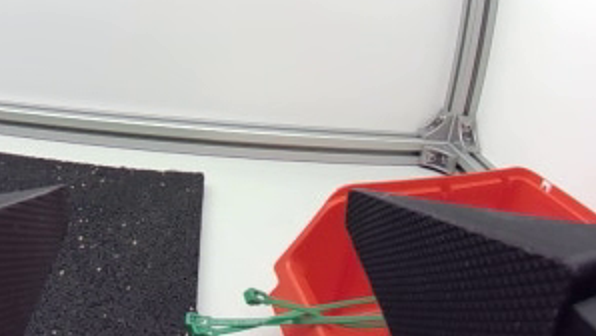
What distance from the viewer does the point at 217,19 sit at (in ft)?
1.882

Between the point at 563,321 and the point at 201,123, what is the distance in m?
0.596

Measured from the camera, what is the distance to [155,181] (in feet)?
1.620

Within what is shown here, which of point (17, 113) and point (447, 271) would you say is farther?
point (17, 113)

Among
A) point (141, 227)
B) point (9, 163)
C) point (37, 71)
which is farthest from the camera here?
point (37, 71)

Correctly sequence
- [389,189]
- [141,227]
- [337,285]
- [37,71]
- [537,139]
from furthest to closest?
1. [37,71]
2. [537,139]
3. [141,227]
4. [337,285]
5. [389,189]

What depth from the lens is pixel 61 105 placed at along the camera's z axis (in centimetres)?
58.8

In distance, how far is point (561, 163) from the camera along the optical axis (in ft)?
1.551

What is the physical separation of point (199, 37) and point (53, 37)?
0.209 meters

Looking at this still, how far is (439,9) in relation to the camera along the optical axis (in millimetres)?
618

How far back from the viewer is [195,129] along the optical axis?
0.596 metres

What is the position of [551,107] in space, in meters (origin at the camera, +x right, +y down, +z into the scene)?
(0.311, -0.058, 0.491)

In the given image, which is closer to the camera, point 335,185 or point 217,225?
point 217,225

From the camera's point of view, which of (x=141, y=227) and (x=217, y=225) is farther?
(x=217, y=225)

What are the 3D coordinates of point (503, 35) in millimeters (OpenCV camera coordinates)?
(296, -170, 578)

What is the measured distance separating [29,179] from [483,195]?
453 mm

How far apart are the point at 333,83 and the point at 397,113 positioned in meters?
0.115

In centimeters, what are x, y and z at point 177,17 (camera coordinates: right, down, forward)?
(-15.9, -19.9, 56.3)

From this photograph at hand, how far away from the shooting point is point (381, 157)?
0.661 metres

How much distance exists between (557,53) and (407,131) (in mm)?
276

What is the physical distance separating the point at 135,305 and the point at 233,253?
0.122 metres

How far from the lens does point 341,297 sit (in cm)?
34.7

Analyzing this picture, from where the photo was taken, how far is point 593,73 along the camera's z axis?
416 mm
